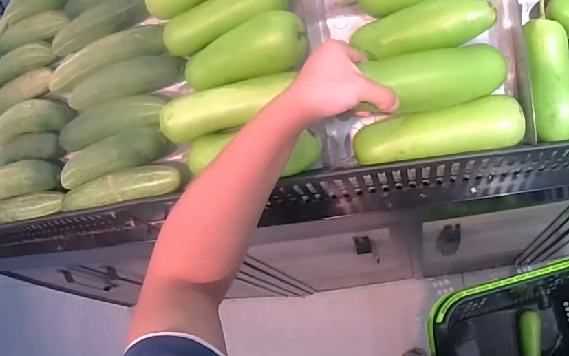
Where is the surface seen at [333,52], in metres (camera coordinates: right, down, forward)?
(0.046, -0.129, 0.418)

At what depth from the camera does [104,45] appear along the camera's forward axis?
0.654 meters

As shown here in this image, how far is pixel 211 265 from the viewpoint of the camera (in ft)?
1.191

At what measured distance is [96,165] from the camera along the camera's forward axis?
656 millimetres

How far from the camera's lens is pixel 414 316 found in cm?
129.6

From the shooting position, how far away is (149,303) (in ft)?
1.101

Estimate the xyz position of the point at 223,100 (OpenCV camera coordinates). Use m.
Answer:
(-0.085, -0.103, 0.561)

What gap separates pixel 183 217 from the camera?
0.369 metres

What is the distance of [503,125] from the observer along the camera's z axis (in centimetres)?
47.1

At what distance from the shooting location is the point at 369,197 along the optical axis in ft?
2.062

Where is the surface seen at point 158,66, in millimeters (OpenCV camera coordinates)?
(-206, -172, 632)

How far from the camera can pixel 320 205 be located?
65.3 centimetres
